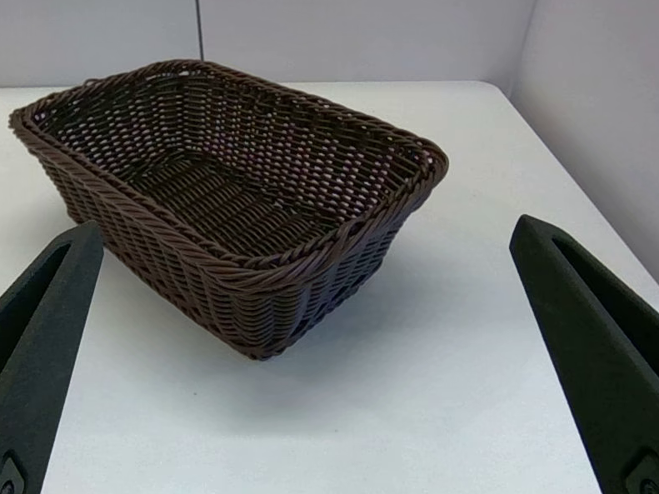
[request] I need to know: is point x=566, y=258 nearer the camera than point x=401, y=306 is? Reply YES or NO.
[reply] YES
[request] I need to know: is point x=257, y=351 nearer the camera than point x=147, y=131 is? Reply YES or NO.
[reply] YES
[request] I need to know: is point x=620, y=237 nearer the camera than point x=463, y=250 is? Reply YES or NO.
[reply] NO
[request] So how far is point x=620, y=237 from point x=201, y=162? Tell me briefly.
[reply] They're about 17.5 in apart.
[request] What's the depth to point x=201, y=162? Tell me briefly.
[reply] That's 22.6 in.
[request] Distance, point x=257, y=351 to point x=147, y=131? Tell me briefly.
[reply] approx 11.4 in
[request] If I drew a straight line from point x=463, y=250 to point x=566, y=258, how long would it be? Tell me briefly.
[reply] Best guess: 16.5 in.
